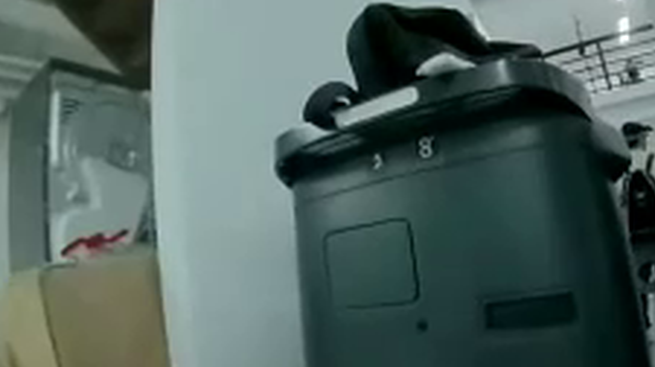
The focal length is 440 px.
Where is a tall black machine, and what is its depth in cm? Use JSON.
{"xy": [470, 275], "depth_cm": 57.5}
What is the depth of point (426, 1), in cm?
216.7
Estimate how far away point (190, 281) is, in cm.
74.4
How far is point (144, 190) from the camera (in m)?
1.555
